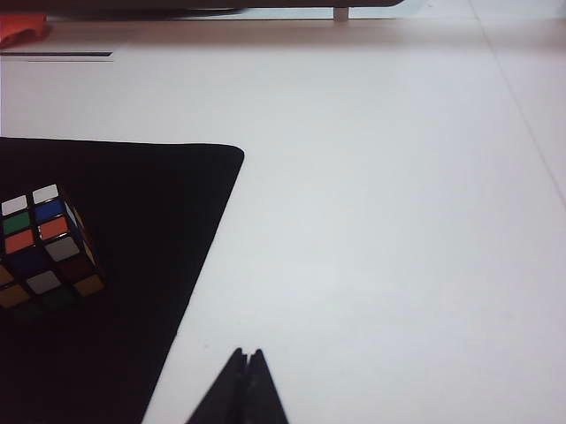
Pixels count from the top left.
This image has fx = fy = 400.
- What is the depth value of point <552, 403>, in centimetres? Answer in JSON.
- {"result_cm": 21.2}
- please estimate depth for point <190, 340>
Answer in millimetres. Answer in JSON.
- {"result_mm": 250}
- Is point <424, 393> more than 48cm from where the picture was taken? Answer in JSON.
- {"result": false}
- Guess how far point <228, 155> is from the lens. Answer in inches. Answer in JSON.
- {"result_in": 15.1}
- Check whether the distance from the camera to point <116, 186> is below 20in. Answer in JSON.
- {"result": true}
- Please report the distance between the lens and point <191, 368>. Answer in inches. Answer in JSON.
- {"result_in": 9.4}
